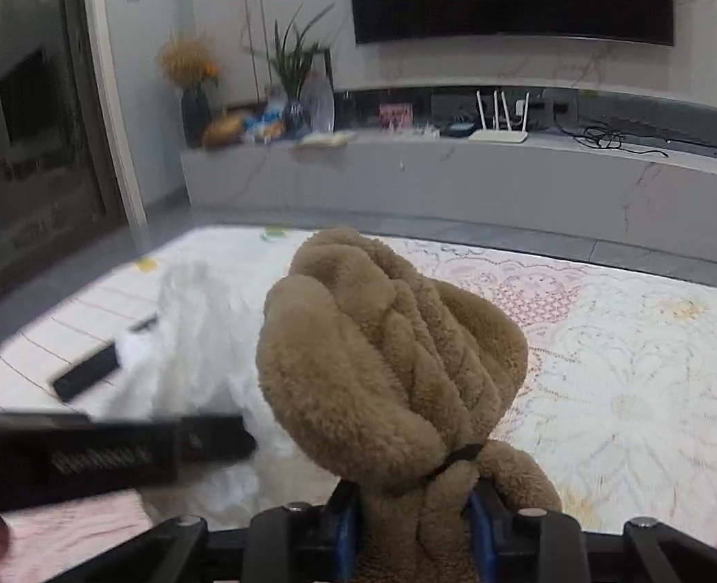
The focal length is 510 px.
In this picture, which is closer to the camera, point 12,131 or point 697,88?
point 697,88

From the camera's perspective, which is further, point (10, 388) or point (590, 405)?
point (10, 388)

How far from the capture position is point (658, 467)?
0.868 ft

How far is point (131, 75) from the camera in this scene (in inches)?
89.91

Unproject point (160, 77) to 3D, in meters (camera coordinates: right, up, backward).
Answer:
(-1.047, 1.140, -2.398)

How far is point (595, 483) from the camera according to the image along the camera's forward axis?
0.27 m

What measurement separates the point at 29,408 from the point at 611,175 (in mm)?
1574

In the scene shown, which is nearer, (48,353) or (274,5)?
(48,353)

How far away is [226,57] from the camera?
232.3 centimetres

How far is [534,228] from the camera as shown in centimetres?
166.8

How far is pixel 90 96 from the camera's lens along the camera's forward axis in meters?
2.24

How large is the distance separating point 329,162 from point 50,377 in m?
1.65

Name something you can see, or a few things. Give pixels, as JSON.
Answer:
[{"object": "brown fluffy plush", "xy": [384, 356]}, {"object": "bag", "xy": [199, 343]}]

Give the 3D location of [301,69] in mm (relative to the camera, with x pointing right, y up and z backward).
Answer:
(-255, 939, -2031)

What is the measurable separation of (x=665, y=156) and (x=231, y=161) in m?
1.78

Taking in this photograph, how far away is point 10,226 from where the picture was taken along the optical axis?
2107 mm

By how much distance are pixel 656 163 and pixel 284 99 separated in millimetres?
1533

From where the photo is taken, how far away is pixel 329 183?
6.721ft
